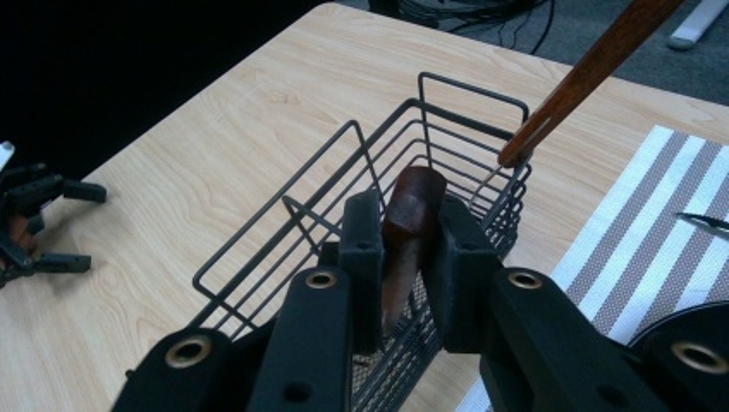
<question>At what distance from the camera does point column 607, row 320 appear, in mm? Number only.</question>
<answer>248</answer>
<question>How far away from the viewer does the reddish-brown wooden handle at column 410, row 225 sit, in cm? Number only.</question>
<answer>8.6</answer>
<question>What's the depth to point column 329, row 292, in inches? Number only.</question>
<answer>2.6</answer>
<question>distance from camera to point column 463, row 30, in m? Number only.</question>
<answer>1.518</answer>
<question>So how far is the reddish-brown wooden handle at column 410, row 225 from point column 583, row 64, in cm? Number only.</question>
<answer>10.1</answer>
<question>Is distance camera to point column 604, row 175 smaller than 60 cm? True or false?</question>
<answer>True.</answer>
